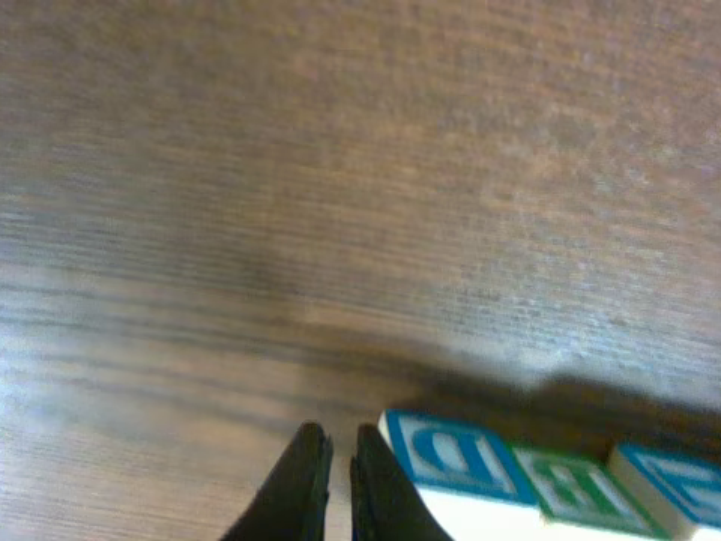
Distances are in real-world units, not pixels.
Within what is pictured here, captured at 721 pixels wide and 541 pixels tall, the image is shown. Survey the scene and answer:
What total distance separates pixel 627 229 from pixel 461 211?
0.040m

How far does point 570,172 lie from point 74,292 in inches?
4.66

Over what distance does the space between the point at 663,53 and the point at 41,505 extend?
0.608 feet

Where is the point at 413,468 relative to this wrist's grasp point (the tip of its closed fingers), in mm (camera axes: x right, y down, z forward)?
(16, 6, 6)

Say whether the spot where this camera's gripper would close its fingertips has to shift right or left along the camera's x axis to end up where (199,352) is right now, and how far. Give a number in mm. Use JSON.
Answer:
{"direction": "left", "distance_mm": 34}

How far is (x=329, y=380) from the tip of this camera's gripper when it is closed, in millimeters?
26

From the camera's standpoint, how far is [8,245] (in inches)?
4.24

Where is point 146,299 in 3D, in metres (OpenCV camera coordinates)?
(-0.051, 0.007, 0.113)

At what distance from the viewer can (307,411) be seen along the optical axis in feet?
0.397

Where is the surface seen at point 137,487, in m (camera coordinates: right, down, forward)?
(-0.057, 0.056, 0.122)

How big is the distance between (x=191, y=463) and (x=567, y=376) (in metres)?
0.097

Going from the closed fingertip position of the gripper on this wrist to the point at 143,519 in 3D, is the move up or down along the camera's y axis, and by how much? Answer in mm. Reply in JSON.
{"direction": "down", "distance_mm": 30}

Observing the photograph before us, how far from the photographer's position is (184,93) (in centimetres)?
10.4

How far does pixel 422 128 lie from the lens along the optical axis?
0.359 ft

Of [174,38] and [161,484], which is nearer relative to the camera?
[174,38]

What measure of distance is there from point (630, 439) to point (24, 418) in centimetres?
15.4

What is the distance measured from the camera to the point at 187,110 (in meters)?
0.105

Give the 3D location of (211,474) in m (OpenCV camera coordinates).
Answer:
(-0.038, 0.052, 0.123)

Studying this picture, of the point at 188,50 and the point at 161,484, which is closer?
the point at 188,50

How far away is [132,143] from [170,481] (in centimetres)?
8.4

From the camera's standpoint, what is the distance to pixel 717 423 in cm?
13.0

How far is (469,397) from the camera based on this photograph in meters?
0.123

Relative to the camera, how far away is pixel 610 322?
122 mm

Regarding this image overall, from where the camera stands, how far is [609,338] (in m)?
0.123
